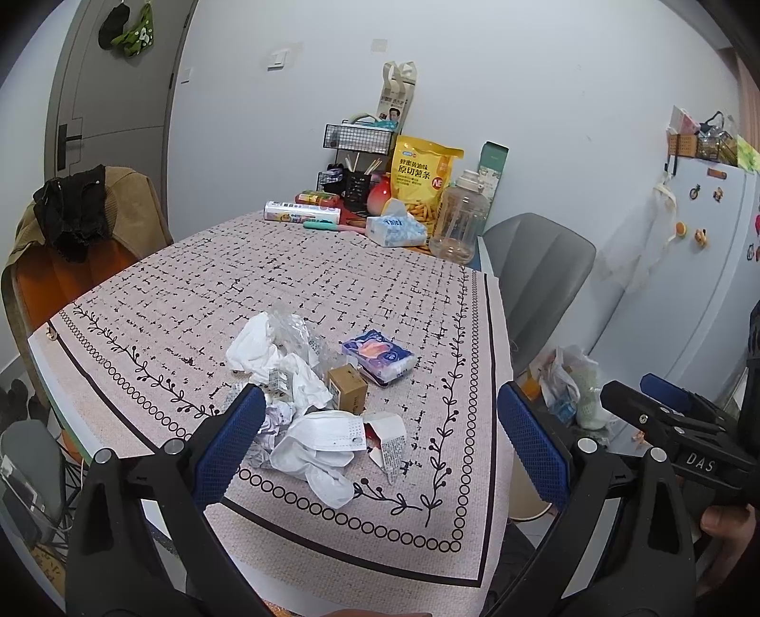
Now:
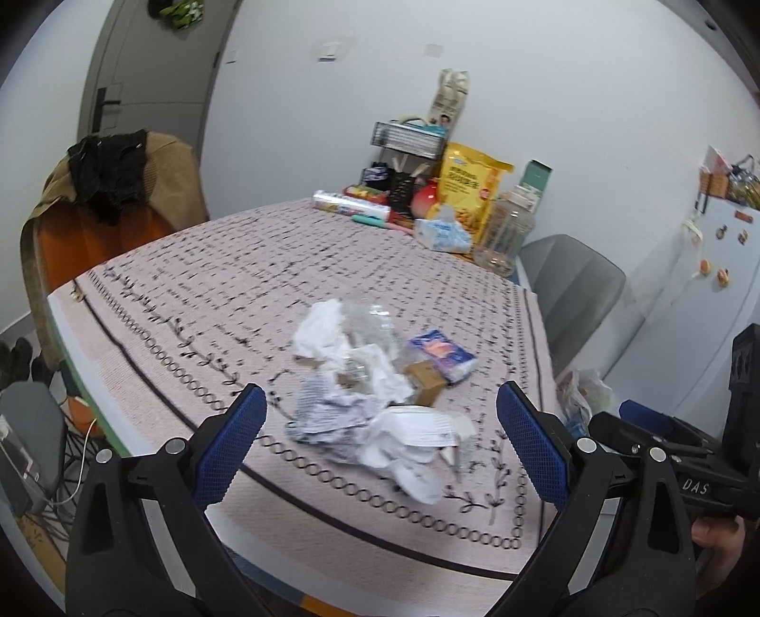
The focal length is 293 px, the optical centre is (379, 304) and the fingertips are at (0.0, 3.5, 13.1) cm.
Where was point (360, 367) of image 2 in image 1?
[282, 376]
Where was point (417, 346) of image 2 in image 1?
[350, 349]
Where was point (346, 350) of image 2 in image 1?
[274, 360]
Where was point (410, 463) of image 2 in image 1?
[324, 467]
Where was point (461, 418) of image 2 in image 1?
[392, 419]
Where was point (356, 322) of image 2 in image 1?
[282, 333]
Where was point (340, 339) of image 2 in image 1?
[271, 350]
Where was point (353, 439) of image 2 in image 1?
[263, 445]
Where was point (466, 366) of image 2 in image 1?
[400, 364]
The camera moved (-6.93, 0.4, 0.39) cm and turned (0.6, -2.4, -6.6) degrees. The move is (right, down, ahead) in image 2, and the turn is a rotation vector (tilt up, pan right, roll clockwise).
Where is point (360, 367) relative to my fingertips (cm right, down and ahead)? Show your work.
Same point in image 1: (282, 376)
Lens distortion: too large to triangulate
Depth by eye ≈ 25.4 cm
Right of the camera = (x - centre x) · depth / focal length = (360 - 379) · 25.4 / 293 = -1.6 cm
Down from the camera = (y - centre y) · depth / focal length = (367 - 304) · 25.4 / 293 = 5.5 cm
From the fingertips = (right, down, depth) - fingertips = (-1.6, 5.5, 25.4) - (0.0, 3.5, 13.1) = (-1.6, 2.0, 12.3) cm
Between the fingers? no
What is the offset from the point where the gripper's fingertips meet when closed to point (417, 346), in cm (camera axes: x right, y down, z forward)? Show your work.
Same point in image 1: (350, 349)
Lens distortion: small
With the camera's turn undone = (350, 349) rotated by (-0.6, 2.4, 6.6) degrees = (357, 349)
Disparity in x = 357 - 417 = -60 px
Pixels from centre = 357 - 379 = -22 px
Depth = (focal length · move right - pixels from centre · move ahead) / disparity = (293 · (-6.93) - (-22) · 0.39) / (-60) = (-2030.49 - (-8.58)) / (-60) = -2021.91 / (-60) = 33.7 cm
Right of the camera = (x - centre x) · depth / focal length = (417 - 379) · 33.7 / 293 = 4.4 cm
Down from the camera = (y - centre y) · depth / focal length = (346 - 304) · 33.7 / 293 = 4.8 cm
From the fingertips = (right, down, depth) - fingertips = (4.4, 4.8, 33.7) - (0.0, 3.5, 13.1) = (4.4, 1.3, 20.6) cm
Between the fingers? no
